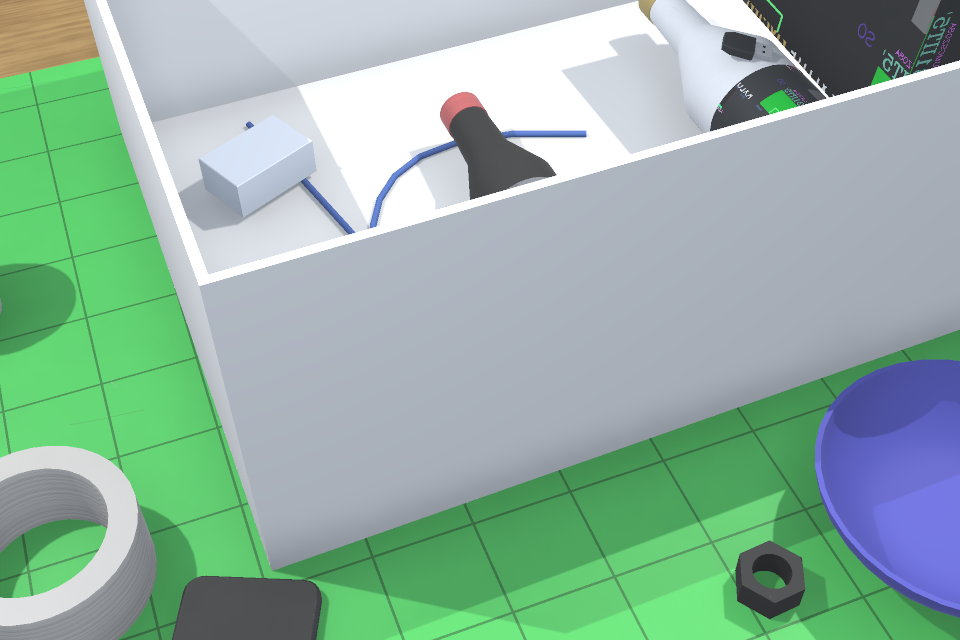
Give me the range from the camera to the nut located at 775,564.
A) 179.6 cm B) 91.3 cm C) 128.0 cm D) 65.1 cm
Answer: D
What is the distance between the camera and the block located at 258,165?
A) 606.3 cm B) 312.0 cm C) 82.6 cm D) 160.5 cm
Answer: C
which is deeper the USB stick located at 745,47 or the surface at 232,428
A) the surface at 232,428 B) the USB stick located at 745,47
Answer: B
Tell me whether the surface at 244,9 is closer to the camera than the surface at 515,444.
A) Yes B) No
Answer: B
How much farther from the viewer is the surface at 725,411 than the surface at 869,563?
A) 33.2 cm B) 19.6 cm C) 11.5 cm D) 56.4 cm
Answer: C
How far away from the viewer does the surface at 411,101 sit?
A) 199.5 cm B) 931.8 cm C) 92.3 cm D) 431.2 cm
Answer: C
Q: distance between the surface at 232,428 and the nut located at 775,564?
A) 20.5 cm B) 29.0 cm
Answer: B
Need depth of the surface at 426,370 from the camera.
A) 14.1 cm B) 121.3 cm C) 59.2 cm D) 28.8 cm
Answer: C
